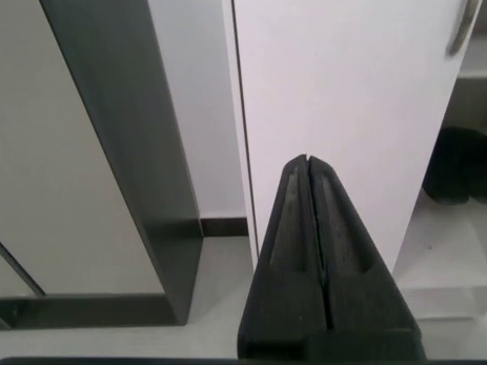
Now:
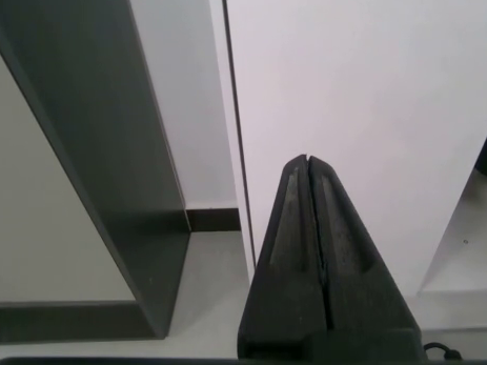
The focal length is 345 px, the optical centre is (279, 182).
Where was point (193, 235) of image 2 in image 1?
[205, 239]
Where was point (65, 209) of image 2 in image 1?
[119, 223]
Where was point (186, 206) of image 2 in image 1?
[200, 215]
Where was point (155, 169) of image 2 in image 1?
[178, 188]
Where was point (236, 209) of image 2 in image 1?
[242, 217]
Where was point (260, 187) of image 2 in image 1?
[263, 208]
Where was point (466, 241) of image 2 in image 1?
[430, 247]
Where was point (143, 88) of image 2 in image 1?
[170, 124]
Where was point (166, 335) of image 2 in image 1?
[186, 322]
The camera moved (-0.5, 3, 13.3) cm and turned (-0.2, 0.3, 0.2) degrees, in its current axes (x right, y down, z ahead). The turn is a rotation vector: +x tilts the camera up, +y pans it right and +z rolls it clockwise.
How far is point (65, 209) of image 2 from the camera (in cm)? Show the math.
In image 1: (119, 223)
Lens distortion: small
With the camera's turn undone = (119, 223) rotated by (0.2, -0.3, -0.2) degrees = (117, 222)
Shift in x = 117 − 65 = 52 px
Pixels from centre = 117 − 279 = -162 px
Depth = (focal length × move right − pixels from centre × move ahead) / shift = (345 × (-0.5) − (-162) × 13.3) / 52 = (-172.5 − (-2154.6)) / 52 = 1982.1 / 52 = 38.1 cm
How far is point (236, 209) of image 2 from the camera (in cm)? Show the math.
In image 1: (242, 217)
Lens distortion: small
With the camera's turn undone = (242, 217) rotated by (0.2, -0.3, -0.2) degrees = (240, 216)
Shift in y = 216 − 209 = 7 px, too small to triangulate
Estimated depth ≈ 72.1 cm
